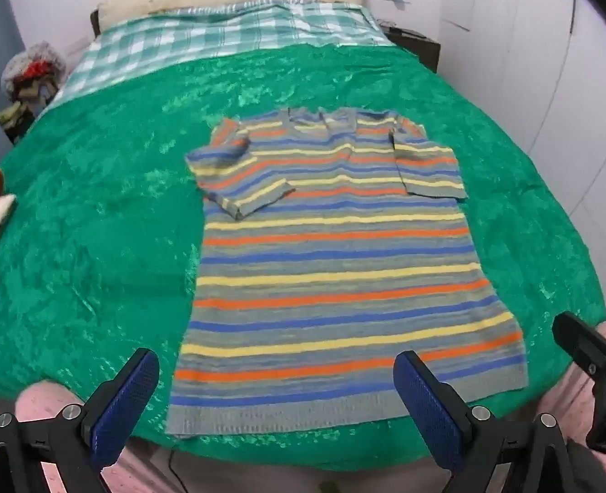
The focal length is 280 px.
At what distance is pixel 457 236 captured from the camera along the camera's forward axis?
0.35m

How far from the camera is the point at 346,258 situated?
327 mm

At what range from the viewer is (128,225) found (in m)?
0.36

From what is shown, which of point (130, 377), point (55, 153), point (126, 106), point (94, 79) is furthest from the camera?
point (94, 79)

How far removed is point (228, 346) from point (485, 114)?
0.80 metres

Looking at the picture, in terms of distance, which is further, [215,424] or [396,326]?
[396,326]

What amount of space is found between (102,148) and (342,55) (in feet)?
2.77

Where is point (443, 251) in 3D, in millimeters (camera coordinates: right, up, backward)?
(184, -3, -334)

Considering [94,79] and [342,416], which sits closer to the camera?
[342,416]

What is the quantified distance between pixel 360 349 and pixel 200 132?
1.596 feet

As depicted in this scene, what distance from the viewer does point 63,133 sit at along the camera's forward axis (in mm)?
638

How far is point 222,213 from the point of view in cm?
36.7

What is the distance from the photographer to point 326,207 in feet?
1.22

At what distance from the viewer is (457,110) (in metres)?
0.57

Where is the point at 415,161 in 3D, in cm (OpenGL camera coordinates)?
(19.3, 14.7, -43.7)

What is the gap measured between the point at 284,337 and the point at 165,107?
0.66m

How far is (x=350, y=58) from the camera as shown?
2.697ft
